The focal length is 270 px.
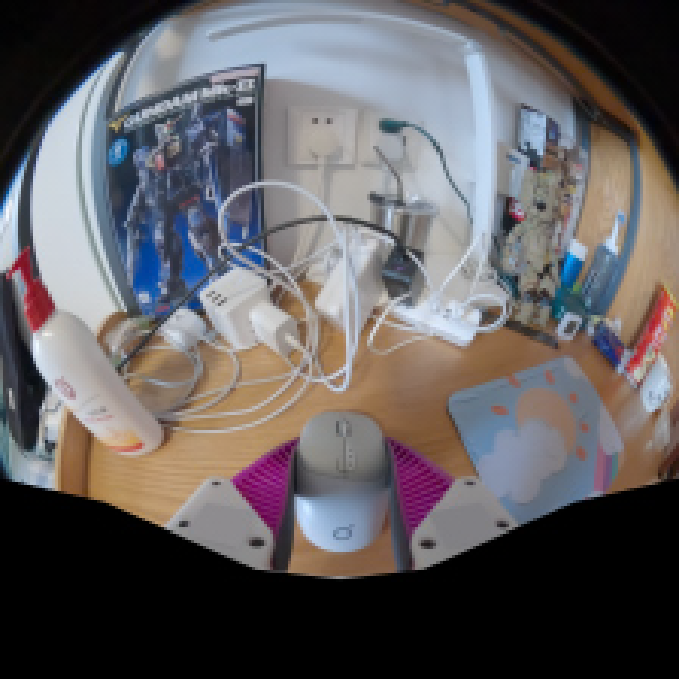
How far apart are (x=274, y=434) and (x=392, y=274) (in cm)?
20.0

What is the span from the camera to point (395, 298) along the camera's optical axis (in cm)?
30.9

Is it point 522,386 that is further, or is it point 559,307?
point 559,307

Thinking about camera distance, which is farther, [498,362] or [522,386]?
[498,362]

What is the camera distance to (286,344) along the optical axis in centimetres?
29.2

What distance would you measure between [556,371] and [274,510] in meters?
0.41

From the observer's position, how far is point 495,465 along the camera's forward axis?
207 millimetres

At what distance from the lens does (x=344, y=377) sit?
0.29 m

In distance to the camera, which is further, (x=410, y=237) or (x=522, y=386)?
(x=410, y=237)

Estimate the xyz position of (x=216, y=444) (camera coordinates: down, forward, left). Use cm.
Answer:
(10.2, 22.2, 11.9)

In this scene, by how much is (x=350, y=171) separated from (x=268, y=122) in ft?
0.48

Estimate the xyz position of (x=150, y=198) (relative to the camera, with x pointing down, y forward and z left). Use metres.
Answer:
(-0.169, 0.220, 0.229)

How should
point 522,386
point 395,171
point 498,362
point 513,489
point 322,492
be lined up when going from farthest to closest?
point 395,171 > point 498,362 > point 522,386 > point 513,489 > point 322,492

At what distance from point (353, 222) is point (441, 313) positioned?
0.17 m

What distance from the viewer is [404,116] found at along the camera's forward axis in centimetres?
28.8

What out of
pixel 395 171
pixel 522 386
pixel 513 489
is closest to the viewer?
pixel 513 489

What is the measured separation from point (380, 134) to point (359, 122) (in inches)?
1.49

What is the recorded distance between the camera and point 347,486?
4.68 inches

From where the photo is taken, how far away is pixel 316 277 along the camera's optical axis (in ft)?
1.32

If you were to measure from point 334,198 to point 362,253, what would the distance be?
163mm

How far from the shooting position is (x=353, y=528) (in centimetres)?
12.9

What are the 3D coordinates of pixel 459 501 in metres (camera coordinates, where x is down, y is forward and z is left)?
(0.063, 0.081, -0.046)

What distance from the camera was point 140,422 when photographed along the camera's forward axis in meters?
0.18
